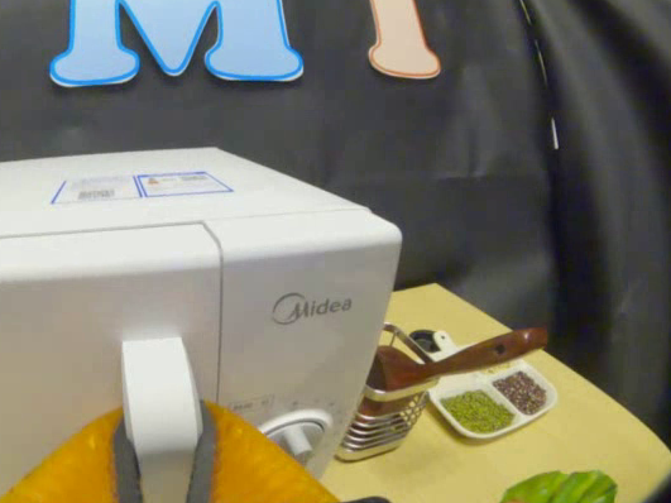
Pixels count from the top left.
[request] is the point at (163, 63) closer than 20 centimetres to the camera
Write 1 for yes and 0 for no.
[reply] 0
[request] From the point at (216, 173), how far is the point at (167, 463)?
[reply] 18.7 centimetres.
[request] What is the distance between the point at (33, 210) and the point at (163, 63), measured point to point?
[reply] 42.0 centimetres.
